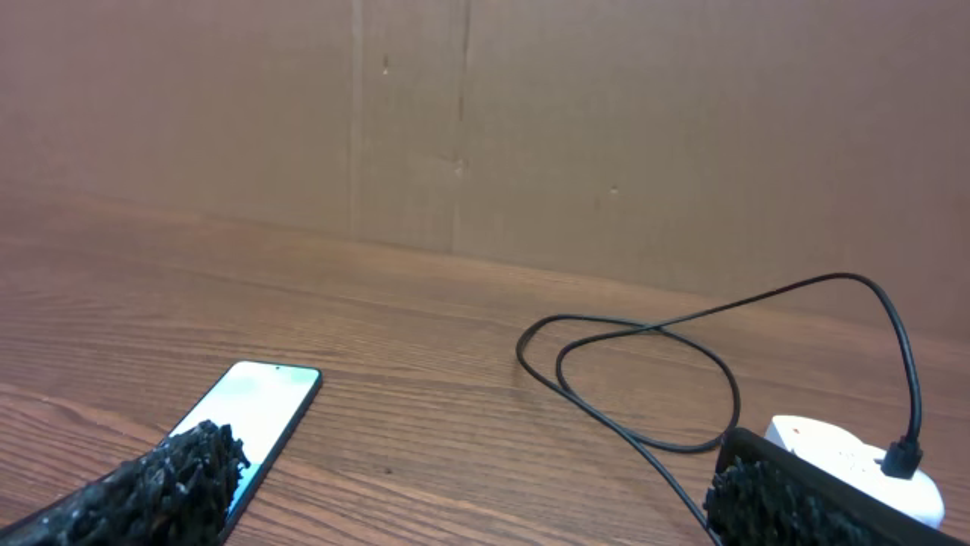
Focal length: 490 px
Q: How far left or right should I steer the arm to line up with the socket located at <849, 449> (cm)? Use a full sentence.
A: To be in line with the socket located at <849, 449>, the fingertips should slide 22.4 centimetres right.
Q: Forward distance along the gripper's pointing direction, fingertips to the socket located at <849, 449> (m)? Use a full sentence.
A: The socket located at <849, 449> lies ahead of the gripper tips, along the gripper axis, by 0.155 metres.
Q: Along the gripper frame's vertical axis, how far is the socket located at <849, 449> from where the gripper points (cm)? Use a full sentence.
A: The up/down move of the end effector in its own frame that lines it up with the socket located at <849, 449> is 15.2 centimetres down.
